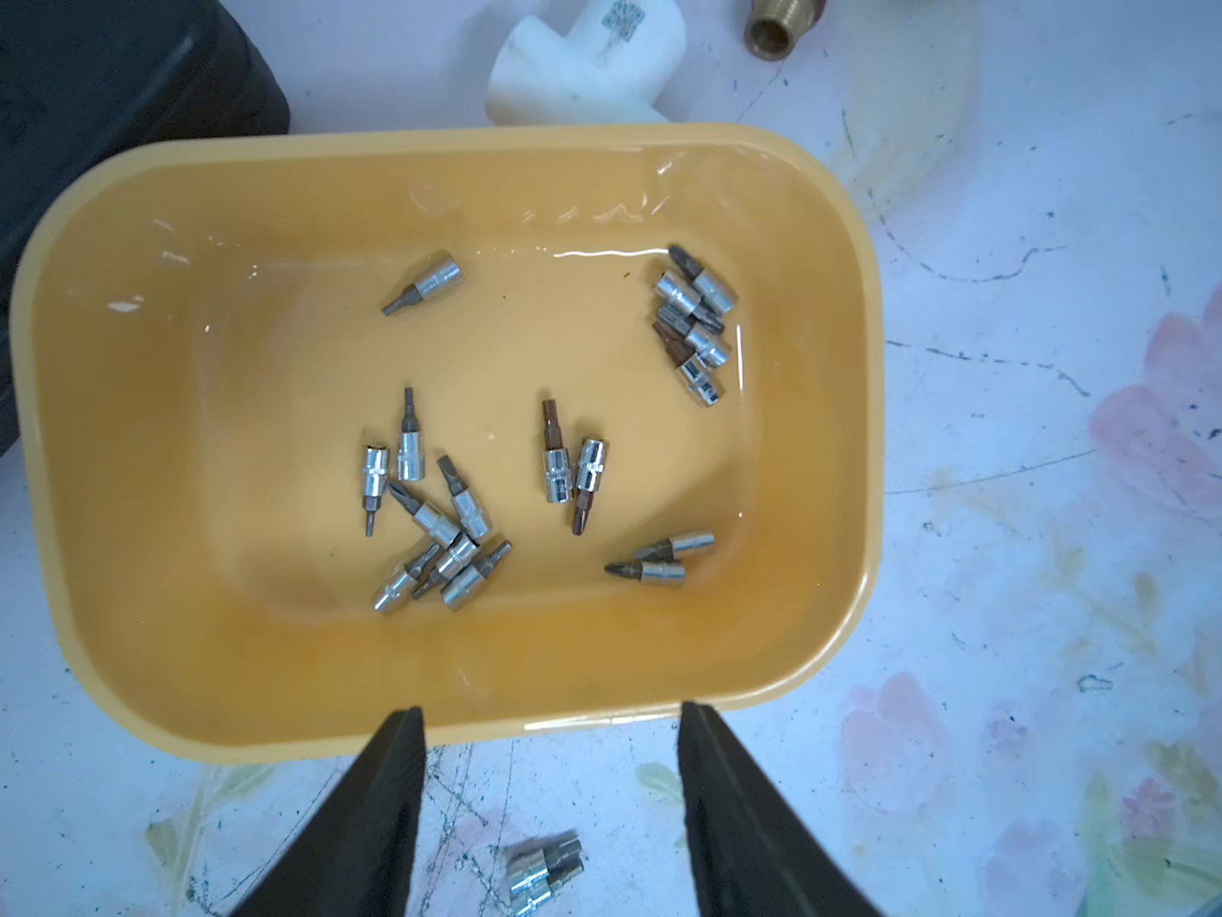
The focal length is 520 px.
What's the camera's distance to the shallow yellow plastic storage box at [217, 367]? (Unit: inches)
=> 7.7in
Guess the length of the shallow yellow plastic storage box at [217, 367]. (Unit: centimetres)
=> 24.3cm
